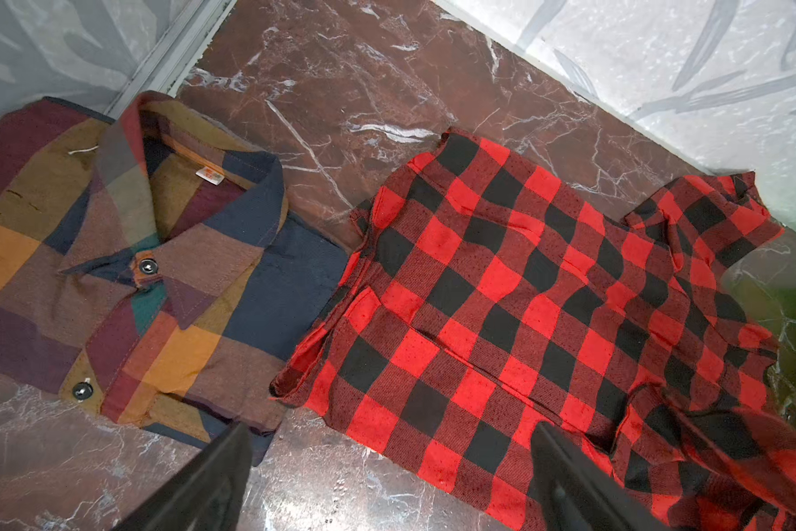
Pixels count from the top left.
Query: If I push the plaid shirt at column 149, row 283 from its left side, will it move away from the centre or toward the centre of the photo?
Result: toward the centre
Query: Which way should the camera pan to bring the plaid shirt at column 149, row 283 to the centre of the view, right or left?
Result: left
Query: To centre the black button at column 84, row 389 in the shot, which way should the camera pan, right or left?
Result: left
